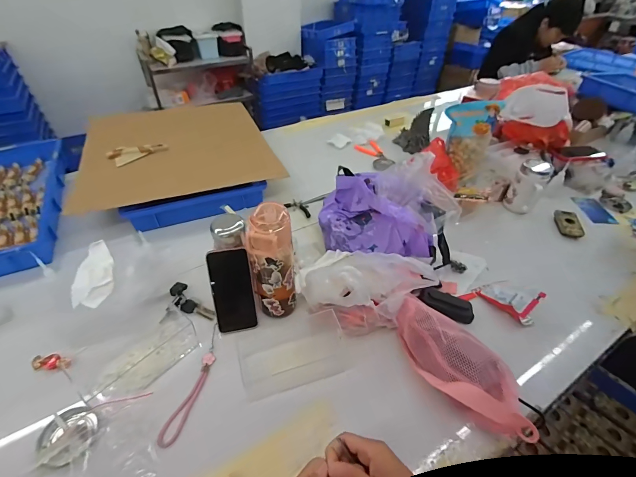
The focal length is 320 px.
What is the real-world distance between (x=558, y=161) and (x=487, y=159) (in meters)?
0.20

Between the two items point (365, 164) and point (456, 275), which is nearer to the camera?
point (456, 275)

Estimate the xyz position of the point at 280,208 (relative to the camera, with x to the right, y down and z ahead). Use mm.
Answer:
(-60, -48, 522)

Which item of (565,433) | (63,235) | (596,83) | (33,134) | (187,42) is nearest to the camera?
(565,433)

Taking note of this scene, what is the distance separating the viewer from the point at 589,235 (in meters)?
0.81

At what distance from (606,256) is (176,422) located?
38.72 inches

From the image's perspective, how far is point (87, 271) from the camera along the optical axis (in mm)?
579

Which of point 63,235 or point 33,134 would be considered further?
point 33,134

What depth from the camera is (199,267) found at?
0.68 m

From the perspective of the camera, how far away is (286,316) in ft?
2.09

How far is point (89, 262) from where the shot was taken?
0.59 m

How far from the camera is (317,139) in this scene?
1.19m

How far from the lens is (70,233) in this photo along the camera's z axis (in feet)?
2.59

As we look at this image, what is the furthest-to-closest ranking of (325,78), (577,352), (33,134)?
(325,78) > (33,134) > (577,352)

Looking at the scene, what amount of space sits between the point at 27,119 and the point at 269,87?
1539 mm

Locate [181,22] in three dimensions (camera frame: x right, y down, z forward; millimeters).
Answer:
(-992, -1576, 2347)

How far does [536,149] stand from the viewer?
983 millimetres

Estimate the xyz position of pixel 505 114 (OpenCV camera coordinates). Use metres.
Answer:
(0.616, -0.409, 1.059)

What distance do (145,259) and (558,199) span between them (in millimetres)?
1106

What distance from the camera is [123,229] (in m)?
0.78

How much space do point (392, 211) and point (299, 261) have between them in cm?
23.6

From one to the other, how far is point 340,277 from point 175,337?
0.33 metres

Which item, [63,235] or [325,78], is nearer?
[63,235]
